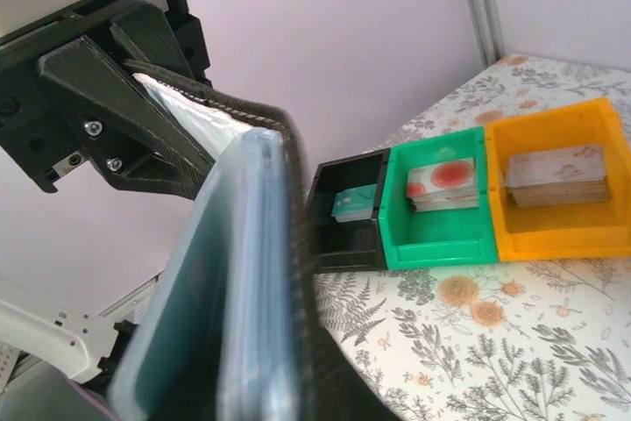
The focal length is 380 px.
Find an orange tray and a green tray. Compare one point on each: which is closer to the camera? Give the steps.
Orange tray: at (587, 230), depth ≈ 35.2 cm
Green tray: at (428, 228), depth ≈ 50.9 cm
Compare the depths: 35.2 < 50.9
Answer: orange tray
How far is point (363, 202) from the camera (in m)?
0.584
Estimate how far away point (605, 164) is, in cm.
39.9
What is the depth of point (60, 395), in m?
0.678
